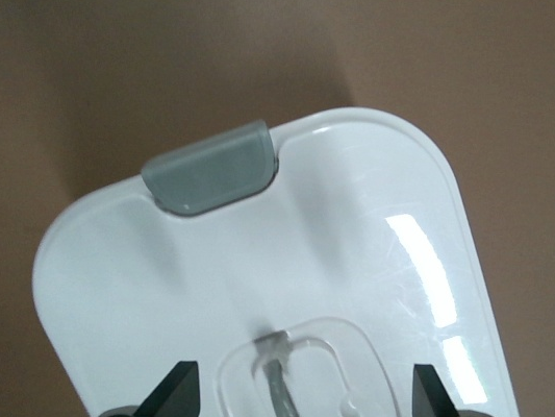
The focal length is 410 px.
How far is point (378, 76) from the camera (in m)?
0.335
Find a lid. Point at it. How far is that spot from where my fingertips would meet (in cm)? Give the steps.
Where the fingertips would meet: pixel (306, 392), depth ≈ 16.4 cm
Lid: pixel (348, 256), depth ≈ 23.2 cm
Ahead = object depth − fingertip depth = 23.2 − 16.4 = 6.8 cm
Right of the fingertips ≈ 1.9 cm
Down from the fingertips ≈ -5.3 cm
Total distance = √(ahead² + right² + down²) = √(6.8² + 1.9² + (-5.3)²) = 8.8 cm
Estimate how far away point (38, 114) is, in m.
0.325
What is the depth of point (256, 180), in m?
0.210
